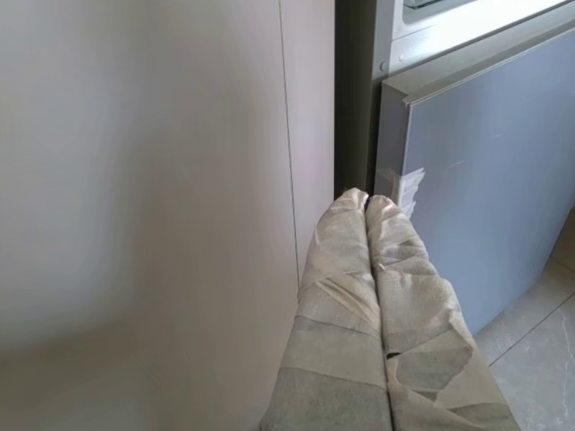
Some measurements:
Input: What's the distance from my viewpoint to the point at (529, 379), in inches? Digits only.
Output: 43.3
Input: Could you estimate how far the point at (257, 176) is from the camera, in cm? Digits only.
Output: 56.9
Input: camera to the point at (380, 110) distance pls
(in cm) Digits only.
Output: 58.7
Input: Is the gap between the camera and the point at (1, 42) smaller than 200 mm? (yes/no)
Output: No.
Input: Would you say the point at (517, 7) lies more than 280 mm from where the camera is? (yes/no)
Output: Yes.
